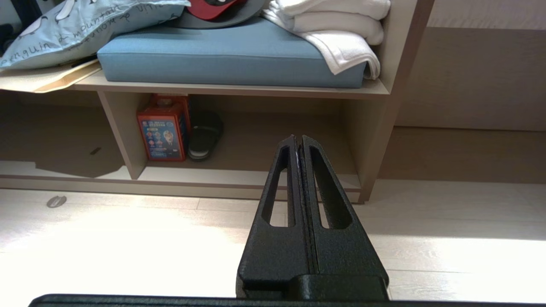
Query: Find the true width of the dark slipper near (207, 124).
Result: 10.6 cm
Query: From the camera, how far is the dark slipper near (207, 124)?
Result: 110.1 cm
